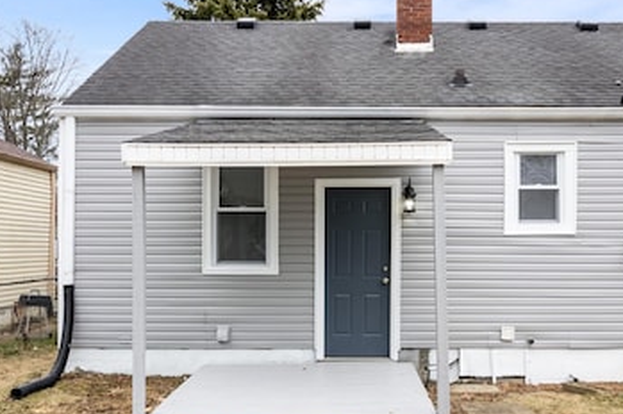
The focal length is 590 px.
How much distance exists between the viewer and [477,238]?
7.05 m

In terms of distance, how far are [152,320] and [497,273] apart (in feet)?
13.9

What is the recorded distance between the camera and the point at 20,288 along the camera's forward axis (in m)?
12.6

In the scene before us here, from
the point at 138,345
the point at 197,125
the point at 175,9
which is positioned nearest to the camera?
the point at 138,345

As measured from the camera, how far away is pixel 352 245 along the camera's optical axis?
7.20 meters

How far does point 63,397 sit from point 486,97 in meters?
5.97

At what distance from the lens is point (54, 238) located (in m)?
14.3

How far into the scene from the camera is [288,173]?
286 inches

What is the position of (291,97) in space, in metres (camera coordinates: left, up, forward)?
(0.23, 1.37, 7.52)

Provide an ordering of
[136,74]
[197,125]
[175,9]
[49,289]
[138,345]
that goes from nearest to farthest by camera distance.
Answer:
[138,345]
[197,125]
[136,74]
[49,289]
[175,9]

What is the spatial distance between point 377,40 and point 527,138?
3.16 meters

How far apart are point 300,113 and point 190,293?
101 inches

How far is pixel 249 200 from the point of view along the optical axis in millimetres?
7399

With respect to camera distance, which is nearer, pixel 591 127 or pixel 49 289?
pixel 591 127

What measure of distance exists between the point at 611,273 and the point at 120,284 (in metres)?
6.03

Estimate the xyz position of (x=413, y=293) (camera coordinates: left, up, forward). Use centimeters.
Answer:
(-125, -106, 707)

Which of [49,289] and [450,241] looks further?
[49,289]

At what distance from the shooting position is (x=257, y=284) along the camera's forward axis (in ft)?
23.7

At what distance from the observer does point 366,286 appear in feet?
23.5

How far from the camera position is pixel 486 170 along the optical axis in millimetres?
7089

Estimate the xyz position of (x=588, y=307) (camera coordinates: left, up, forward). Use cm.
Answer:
(-341, -124, 694)

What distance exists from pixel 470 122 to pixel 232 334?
3.90 m
